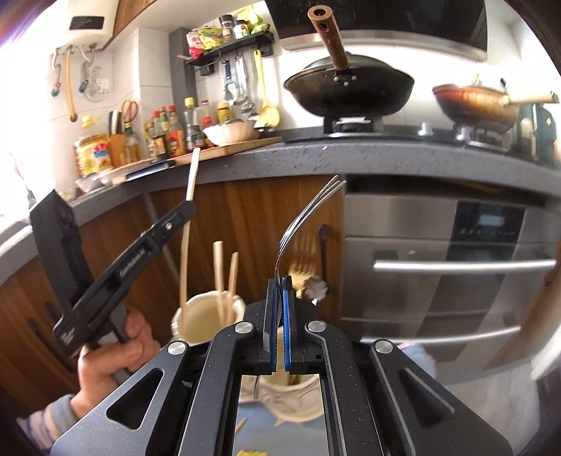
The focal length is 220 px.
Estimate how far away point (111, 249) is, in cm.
38.9
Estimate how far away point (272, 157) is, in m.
0.316
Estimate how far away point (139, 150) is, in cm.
73.1
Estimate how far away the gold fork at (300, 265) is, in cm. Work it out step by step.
Real size ≈ 5.1 cm
Edges: (289, 265), (315, 266)
Size in pixels = √((315 − 289)² + (266 − 265)²) = 26 px
Depth = focal length × real size / size in pixels = 220 × 5.1 / 26 = 43.2 cm
